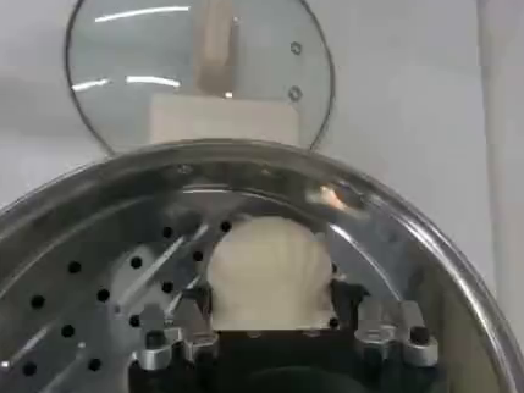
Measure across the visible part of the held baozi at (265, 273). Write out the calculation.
Physical span ≈ 6.1 cm
Edges: (207, 273), (332, 273)
Span in the image = 332 − 207 = 125 px
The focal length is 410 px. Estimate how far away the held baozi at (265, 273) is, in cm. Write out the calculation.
Distance = focal length × physical span / span in the image = 410 × 6.1 / 125 = 20.0 cm
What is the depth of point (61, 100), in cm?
39.5
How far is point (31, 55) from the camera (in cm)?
39.8
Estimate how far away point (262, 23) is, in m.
0.456
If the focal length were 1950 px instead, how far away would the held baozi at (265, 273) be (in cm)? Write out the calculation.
Distance = focal length × physical span / span in the image = 1950 × 6.1 / 125 = 95.2 cm
